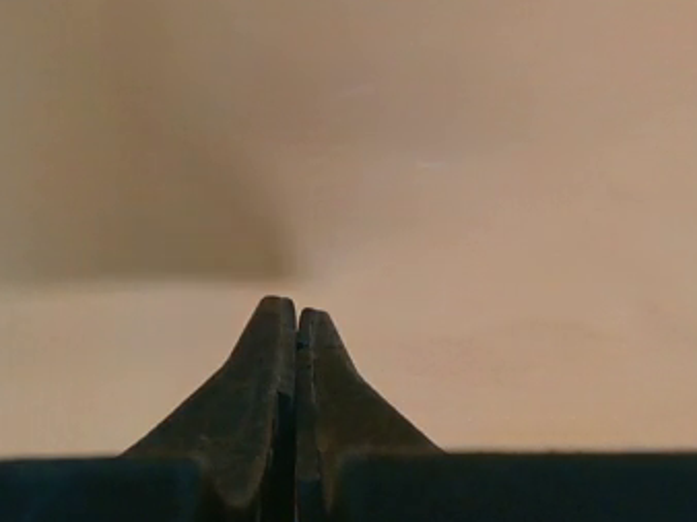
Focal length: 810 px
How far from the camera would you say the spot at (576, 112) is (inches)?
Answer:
It's 6.3 in away.
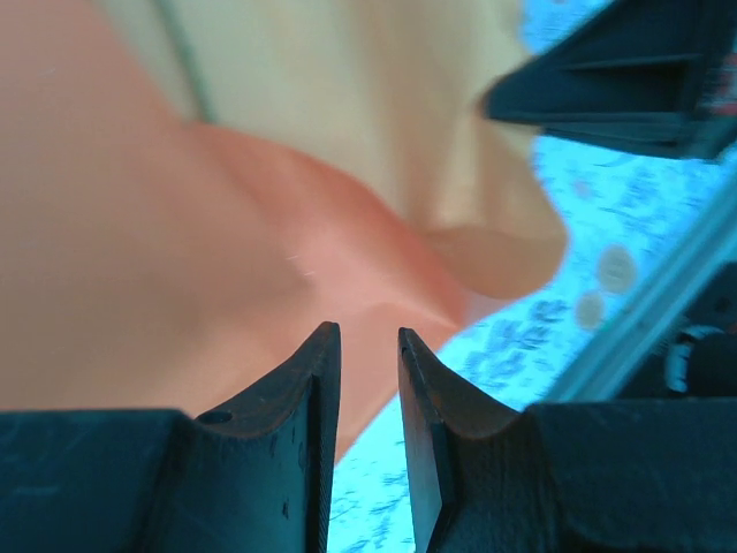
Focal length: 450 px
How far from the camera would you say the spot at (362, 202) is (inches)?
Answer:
It's 10.9 in away.
